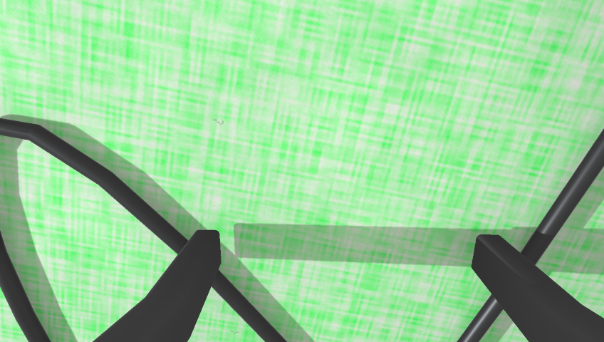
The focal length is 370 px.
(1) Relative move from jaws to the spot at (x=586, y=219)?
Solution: right 6.5 cm; up 0.7 cm; forward 0.5 cm
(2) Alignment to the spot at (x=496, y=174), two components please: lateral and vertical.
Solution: right 3.9 cm; up 2.0 cm
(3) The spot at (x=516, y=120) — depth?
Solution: 9.2 cm
